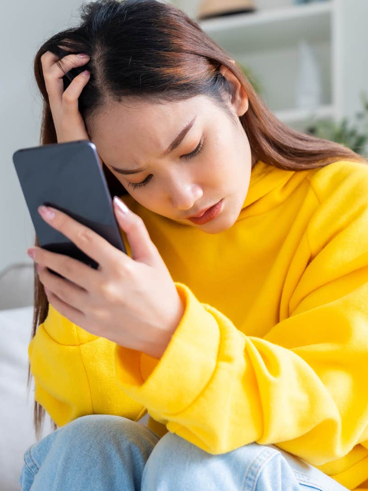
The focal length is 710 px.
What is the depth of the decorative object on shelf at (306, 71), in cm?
227.7
